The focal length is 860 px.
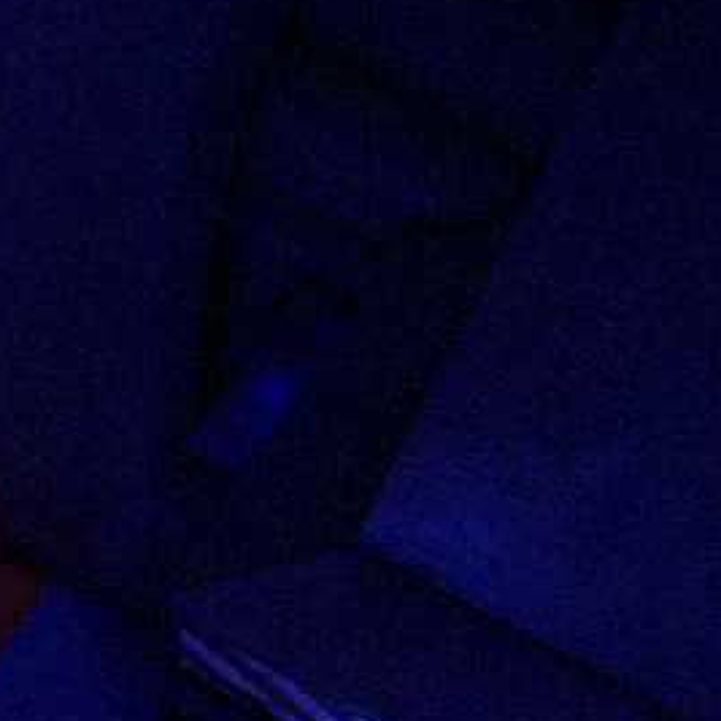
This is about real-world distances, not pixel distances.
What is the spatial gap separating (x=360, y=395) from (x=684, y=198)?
186 centimetres

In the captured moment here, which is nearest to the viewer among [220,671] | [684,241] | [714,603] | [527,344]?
[684,241]

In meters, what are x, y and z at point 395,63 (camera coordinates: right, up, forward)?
(0.15, 1.11, 3.23)

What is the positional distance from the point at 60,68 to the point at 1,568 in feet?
14.2

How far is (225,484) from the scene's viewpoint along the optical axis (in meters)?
3.93

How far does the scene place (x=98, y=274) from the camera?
10.4ft

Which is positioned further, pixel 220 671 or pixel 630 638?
pixel 220 671

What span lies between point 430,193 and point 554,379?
1953 millimetres

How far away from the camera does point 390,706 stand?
2454 millimetres

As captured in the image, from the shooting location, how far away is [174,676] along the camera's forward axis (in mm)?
3368

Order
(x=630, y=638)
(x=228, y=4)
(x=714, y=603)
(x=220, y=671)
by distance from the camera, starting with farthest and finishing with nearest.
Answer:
1. (x=220, y=671)
2. (x=228, y=4)
3. (x=630, y=638)
4. (x=714, y=603)

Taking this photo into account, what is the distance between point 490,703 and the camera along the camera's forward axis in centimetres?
235

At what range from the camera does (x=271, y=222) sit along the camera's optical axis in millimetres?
4271

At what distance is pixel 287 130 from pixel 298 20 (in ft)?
1.36

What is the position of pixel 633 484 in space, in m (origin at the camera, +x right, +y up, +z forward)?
(0.48, -0.21, 1.44)

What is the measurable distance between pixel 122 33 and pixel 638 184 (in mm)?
2033

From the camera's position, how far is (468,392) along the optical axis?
1.47 meters

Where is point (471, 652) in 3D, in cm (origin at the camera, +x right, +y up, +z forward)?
(31, -78, 230)

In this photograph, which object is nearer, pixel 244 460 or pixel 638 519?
pixel 638 519

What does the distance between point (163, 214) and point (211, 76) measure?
52 cm

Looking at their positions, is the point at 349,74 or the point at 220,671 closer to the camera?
the point at 220,671

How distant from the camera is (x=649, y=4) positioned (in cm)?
80

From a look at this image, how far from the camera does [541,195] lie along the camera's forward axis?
3.47 ft
